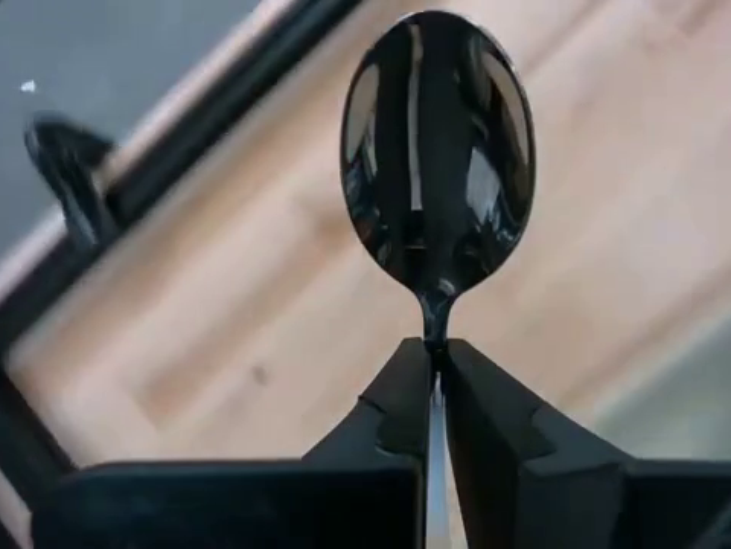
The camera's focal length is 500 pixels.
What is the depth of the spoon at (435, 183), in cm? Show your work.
True size ≈ 3.8 cm
Edge pixels: (341, 183), (533, 183)
Apparent size = 533 - 341 = 192 px
Depth = focal length · true size / apparent size = 500 · 3.8 / 192 = 9.9 cm
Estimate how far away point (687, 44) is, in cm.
24.5
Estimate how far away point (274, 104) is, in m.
0.273
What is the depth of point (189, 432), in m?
0.270
